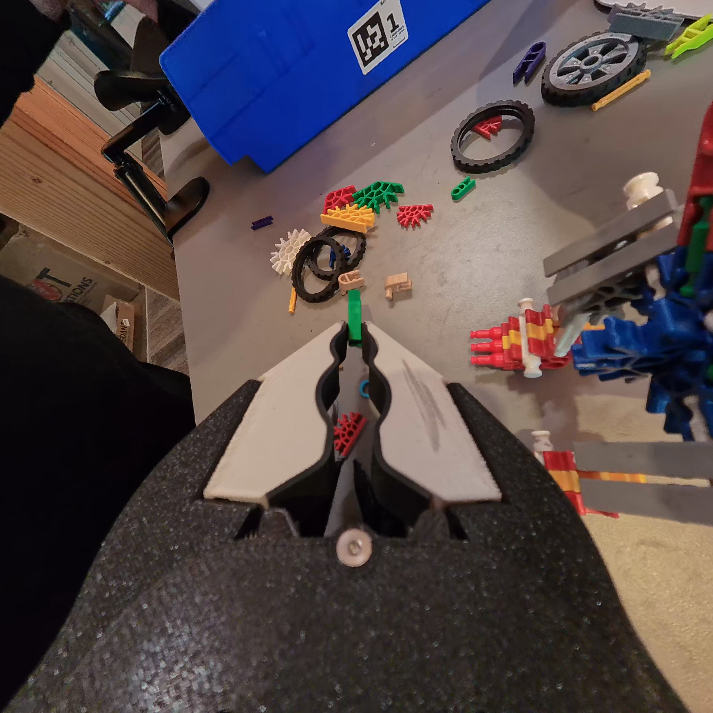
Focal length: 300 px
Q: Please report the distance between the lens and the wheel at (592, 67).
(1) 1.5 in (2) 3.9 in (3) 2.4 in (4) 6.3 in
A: (4)
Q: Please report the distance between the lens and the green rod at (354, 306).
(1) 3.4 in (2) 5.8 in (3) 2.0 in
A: (2)
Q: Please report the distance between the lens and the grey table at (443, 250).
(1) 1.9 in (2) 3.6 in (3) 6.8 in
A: (3)
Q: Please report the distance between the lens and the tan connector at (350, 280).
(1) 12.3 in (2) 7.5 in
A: (2)
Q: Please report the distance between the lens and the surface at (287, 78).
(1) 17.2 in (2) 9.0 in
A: (2)
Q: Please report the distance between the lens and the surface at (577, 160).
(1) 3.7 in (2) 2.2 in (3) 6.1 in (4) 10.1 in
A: (3)
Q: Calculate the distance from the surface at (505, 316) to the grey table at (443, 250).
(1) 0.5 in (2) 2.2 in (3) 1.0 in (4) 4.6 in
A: (2)
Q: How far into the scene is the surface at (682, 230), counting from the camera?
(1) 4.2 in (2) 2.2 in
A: (2)
